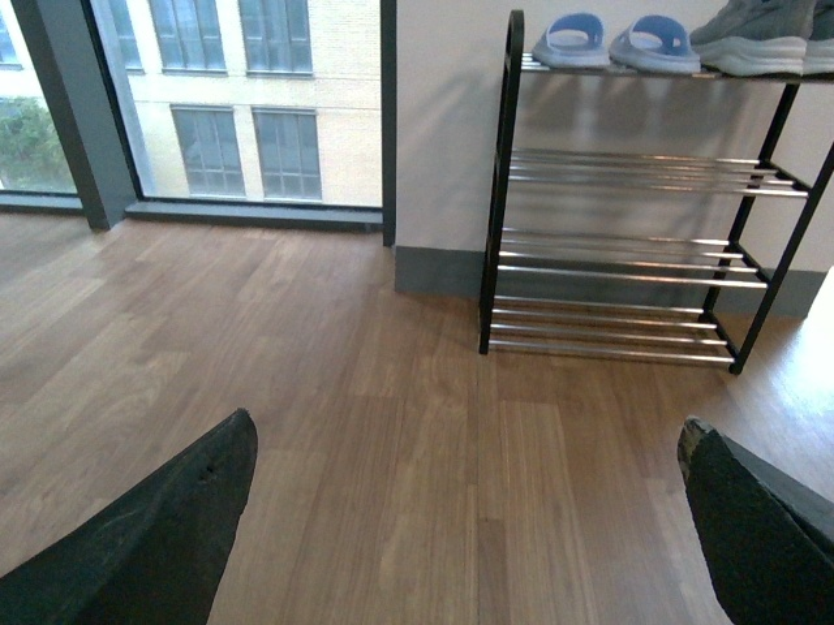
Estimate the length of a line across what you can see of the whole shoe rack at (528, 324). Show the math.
True size ~ 50.0 cm
Opposite edges: (493, 181), (812, 214)
Apparent size = sqrt((812 - 493)**2 + (214 - 181)**2) = 321 px
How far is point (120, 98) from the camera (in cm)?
151.7
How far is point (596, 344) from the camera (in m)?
1.004
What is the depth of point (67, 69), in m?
1.362
